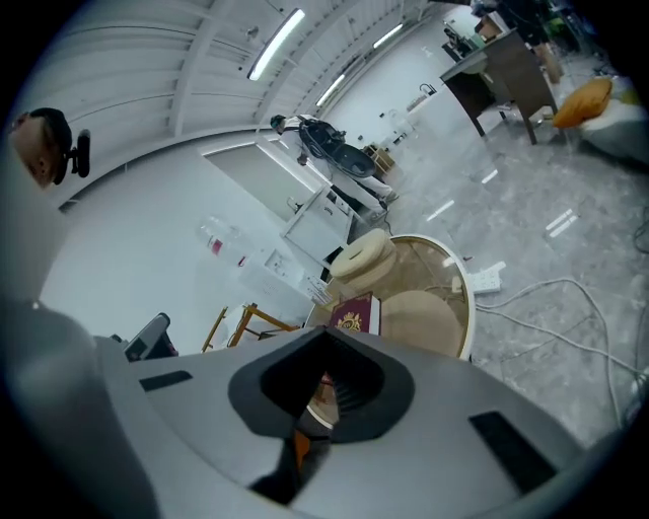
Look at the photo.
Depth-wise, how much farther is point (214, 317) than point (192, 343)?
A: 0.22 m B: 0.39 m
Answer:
A: 0.22 m
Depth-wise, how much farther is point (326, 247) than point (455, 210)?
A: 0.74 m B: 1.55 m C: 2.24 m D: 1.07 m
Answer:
D: 1.07 m
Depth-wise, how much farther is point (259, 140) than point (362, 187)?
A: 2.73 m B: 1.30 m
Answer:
B: 1.30 m
